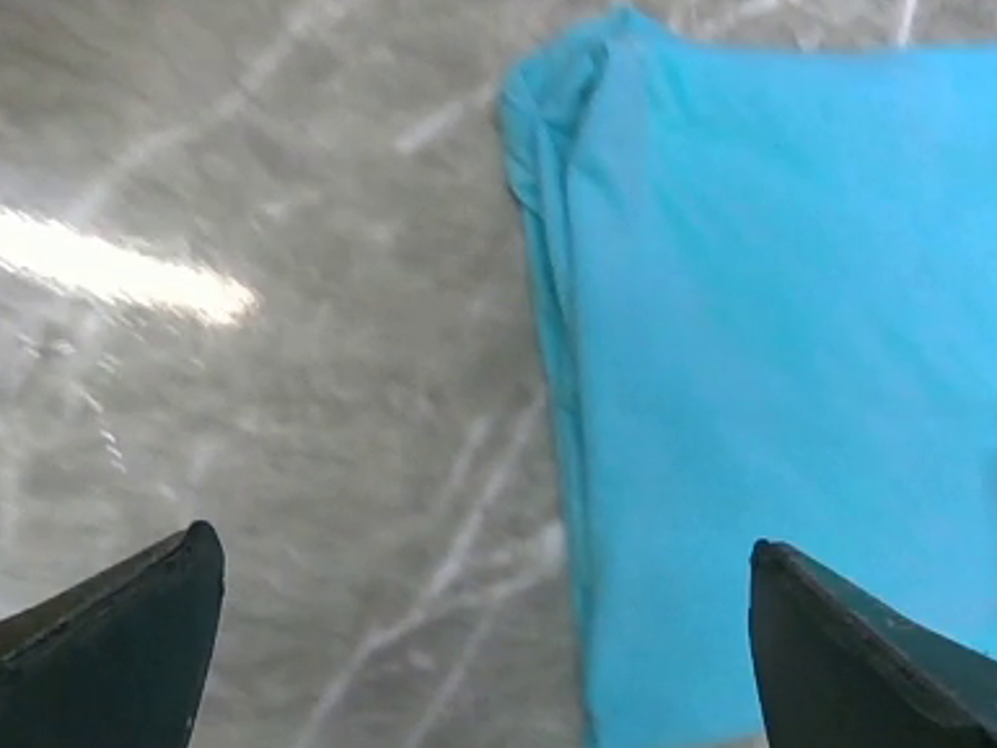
How big is the gap between the gripper tips and the teal cloth at x=822, y=330 in centimeters? Digits only.
22.4
